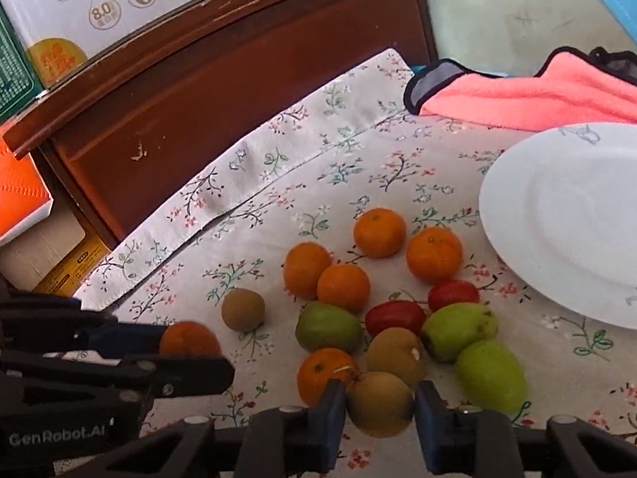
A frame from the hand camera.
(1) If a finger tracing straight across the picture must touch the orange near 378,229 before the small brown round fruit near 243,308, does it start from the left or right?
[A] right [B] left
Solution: A
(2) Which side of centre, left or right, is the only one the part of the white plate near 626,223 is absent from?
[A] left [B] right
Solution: A
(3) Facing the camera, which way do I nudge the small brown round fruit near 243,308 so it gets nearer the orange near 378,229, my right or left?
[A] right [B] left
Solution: B
